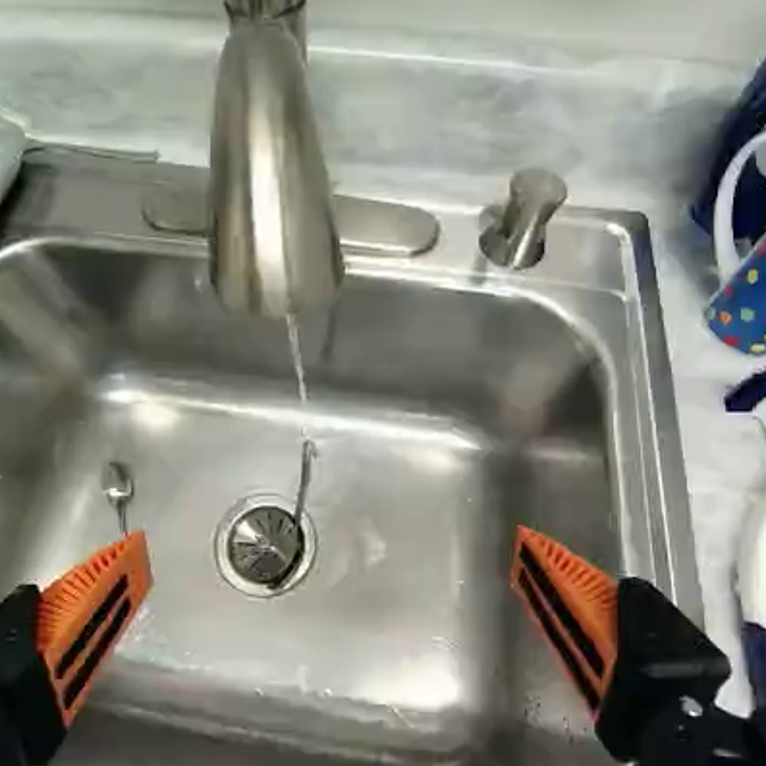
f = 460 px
**Question:** the faucet handle located at <512, 242>, width
(in centimeters)
**Answer:** 3.7 centimeters

